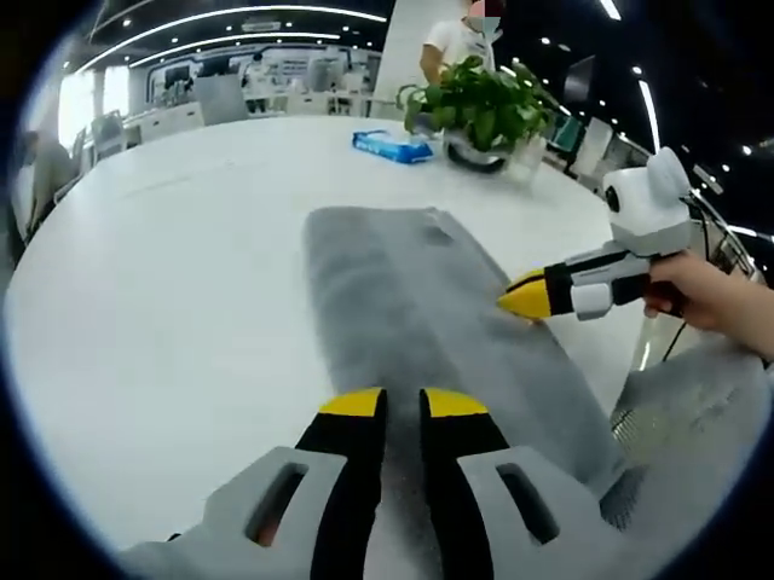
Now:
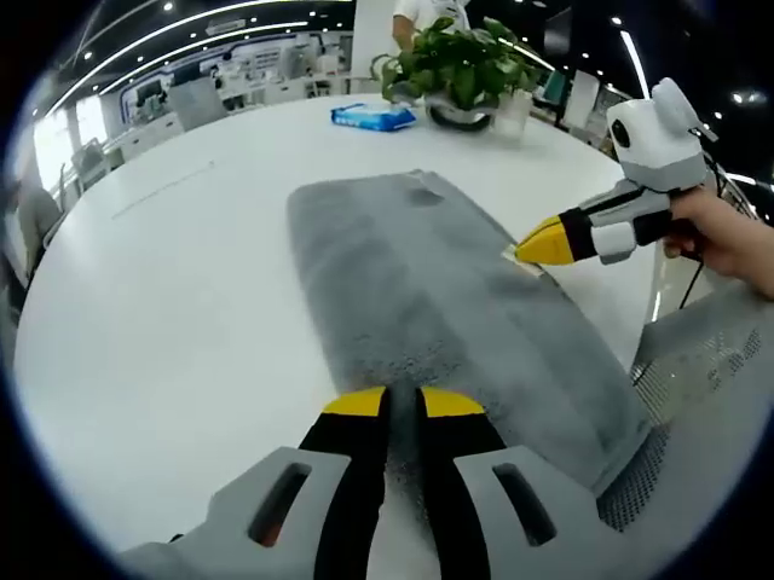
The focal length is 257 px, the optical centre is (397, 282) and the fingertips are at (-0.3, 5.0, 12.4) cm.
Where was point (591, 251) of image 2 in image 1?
[569, 308]
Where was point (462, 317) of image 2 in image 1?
[459, 351]
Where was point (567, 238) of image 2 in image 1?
[547, 294]
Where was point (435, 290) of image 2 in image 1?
[437, 325]
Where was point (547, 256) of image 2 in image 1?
[527, 308]
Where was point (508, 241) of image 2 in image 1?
[505, 288]
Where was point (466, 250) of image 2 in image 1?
[467, 292]
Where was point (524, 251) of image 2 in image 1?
[506, 301]
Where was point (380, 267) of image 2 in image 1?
[389, 298]
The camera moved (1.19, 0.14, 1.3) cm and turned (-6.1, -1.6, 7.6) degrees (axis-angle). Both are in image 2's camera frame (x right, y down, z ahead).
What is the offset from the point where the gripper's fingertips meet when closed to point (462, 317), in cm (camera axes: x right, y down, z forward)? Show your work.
In image 1: (459, 351)
Lens distortion: too large to triangulate
Depth ≈ 15.5 cm
Right of the camera = (x − centre x) × depth / focal length = (462 − 397) × 15.5 / 257 = 3.9 cm
Down from the camera = (y − centre y) × depth / focal length = (317 − 282) × 15.5 / 257 = 2.1 cm
Offset = (right, down, depth) − fingertips = (3.9, 2.1, 15.5) − (-0.3, 5.0, 12.4) = (4.2, -2.9, 3.1) cm
If I closed now, would that point be between the fingertips? no
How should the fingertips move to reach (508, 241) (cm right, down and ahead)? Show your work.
In image 1: (505, 288)
Lens distortion: small
With the camera's turn undone = (505, 288) rotated by (6.1, 1.6, -7.6) degrees = (512, 245)
Shift in x = 512 − 508 = 4 px, too small to triangulate
Depth ≈ 21.5 cm
Right of the camera ≈ 10.0 cm
Down from the camera ≈ -3.7 cm
Offset = (right, down, depth) − fingertips = (10.0, -3.7, 21.5) − (-0.3, 5.0, 12.4) = (10.3, -8.7, 9.1) cm
If I closed now, would that point be between the fingertips? no
